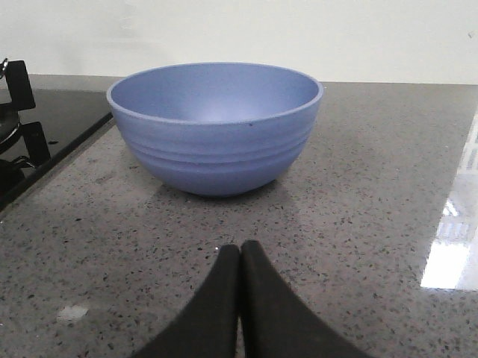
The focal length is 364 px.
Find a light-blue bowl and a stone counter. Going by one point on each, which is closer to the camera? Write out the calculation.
Light-blue bowl: pixel (215, 127), depth ≈ 19.6 cm
Stone counter: pixel (374, 223), depth ≈ 24.0 cm
Comparison: 19.6 < 24.0
Answer: light-blue bowl
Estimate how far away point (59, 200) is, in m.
0.264
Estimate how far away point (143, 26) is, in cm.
53.7
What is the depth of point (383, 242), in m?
0.223
